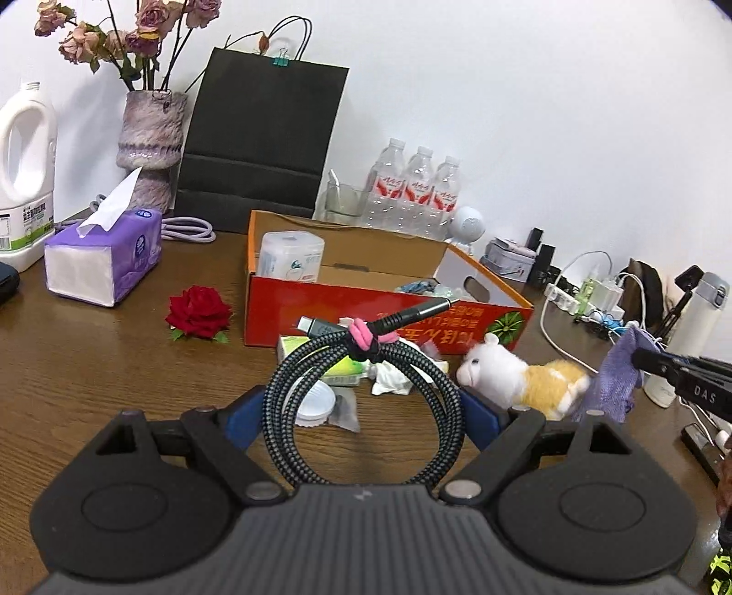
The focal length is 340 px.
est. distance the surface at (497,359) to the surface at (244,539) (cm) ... 29
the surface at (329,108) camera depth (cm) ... 51
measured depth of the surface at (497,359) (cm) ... 30
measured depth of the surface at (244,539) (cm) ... 4
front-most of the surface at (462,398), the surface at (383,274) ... surface at (462,398)
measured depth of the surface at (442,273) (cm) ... 57
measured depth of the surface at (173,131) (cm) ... 49
